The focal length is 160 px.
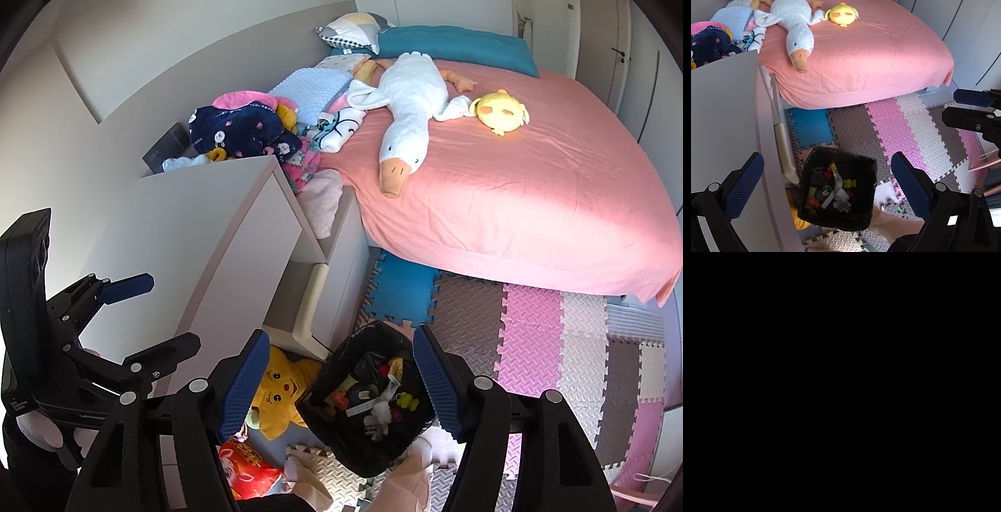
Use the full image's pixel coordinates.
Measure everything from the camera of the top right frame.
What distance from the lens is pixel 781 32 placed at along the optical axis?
0.73 m

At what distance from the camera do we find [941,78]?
119.2 centimetres

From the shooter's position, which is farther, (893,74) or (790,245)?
(893,74)

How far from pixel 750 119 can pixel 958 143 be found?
1.53 meters

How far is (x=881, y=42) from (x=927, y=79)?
1.827 ft

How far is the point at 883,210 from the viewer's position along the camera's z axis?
835mm

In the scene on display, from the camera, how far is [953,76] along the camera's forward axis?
1674 mm

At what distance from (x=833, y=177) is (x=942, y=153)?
88.7cm

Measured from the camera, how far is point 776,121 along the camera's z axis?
514 millimetres

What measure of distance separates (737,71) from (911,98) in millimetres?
1342

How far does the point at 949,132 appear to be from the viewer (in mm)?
1194

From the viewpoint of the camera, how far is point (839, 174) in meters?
0.87

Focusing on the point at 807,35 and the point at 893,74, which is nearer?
the point at 807,35

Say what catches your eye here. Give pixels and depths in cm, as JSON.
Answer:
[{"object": "pink bed", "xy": [853, 54], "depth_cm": 76.8}, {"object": "grey cabinet", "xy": [697, 125], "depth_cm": 16.6}, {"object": "black-lined trash bin", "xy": [863, 215], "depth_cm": 63.6}, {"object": "yellow plush", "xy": [843, 14], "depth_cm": 81.8}, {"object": "white goose plush", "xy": [795, 21], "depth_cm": 66.6}]

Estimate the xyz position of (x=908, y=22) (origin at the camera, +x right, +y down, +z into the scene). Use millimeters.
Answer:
(612, -932, 1119)

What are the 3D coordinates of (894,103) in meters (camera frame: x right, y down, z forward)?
(0.406, -0.176, 1.231)

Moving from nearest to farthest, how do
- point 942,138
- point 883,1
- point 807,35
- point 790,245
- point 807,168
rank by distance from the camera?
point 790,245 → point 807,35 → point 807,168 → point 942,138 → point 883,1

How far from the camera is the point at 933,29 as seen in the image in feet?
5.49
